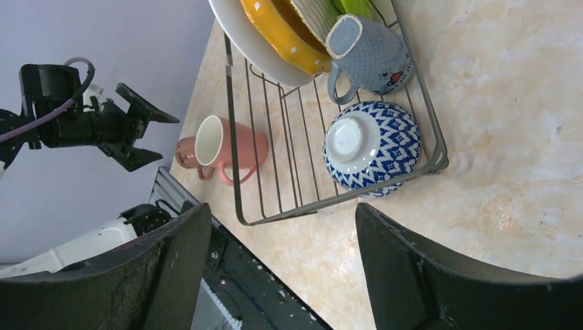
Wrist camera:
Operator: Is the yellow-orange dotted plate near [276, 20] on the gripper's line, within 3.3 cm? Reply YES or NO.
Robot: YES
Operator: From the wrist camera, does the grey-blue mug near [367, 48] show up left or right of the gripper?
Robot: right
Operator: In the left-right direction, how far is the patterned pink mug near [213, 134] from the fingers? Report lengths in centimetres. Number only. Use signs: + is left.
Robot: +12.6
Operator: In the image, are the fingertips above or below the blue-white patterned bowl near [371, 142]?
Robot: below
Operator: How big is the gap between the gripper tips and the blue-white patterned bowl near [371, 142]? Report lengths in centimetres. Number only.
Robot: 18.0
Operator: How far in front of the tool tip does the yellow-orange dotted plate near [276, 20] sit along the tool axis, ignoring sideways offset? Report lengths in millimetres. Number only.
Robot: 236
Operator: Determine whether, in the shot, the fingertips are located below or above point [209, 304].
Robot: above
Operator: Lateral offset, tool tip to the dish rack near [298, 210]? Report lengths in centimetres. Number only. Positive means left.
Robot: -1.2
